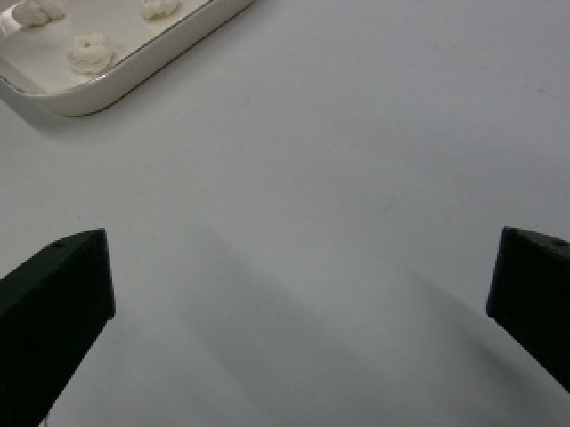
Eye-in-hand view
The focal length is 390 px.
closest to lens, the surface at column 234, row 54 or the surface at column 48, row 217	the surface at column 48, row 217
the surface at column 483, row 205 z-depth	0.13 m
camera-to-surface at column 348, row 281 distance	0.12 m
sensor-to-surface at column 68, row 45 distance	0.20 m
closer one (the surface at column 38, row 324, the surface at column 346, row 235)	the surface at column 38, row 324
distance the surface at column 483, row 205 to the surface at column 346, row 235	0.05 m
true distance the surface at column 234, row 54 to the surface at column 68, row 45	0.09 m
